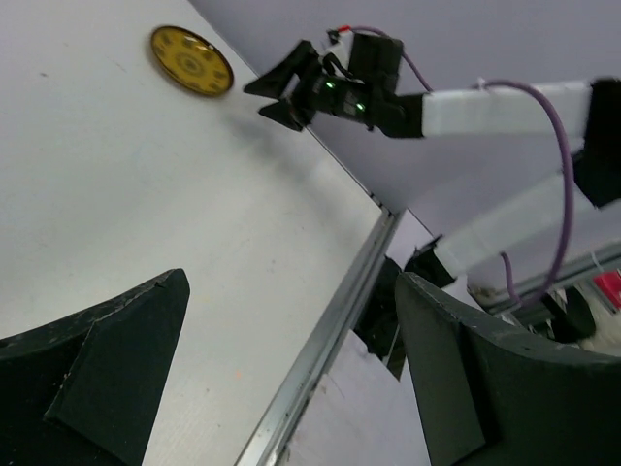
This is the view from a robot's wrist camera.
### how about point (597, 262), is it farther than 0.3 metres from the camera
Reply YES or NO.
YES

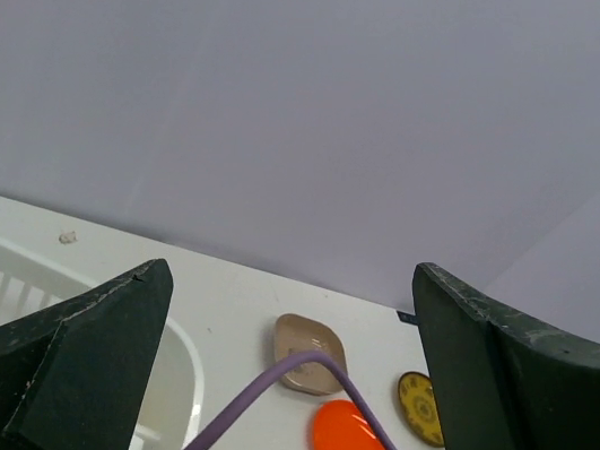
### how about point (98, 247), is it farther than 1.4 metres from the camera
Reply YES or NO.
NO

